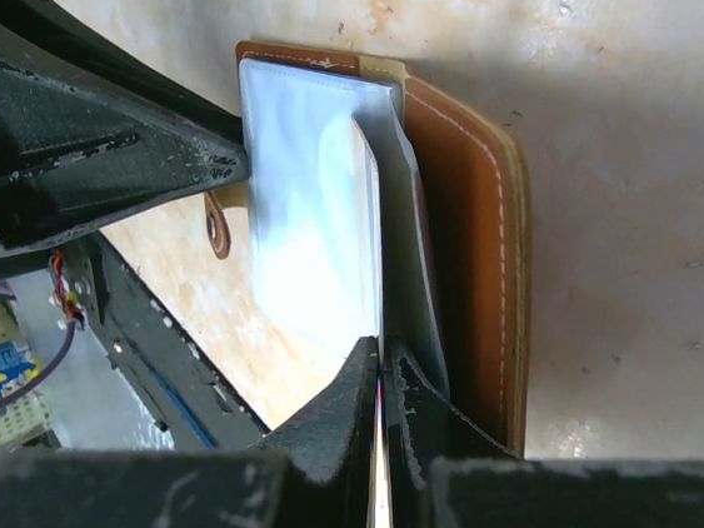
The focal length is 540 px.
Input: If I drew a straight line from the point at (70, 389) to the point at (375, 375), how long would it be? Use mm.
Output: About 651 mm.
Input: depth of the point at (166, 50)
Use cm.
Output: About 24.0 cm.
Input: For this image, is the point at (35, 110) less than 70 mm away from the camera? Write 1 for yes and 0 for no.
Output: 0
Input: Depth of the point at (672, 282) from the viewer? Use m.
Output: About 0.104 m.
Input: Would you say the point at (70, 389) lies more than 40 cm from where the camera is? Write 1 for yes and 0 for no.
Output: 1
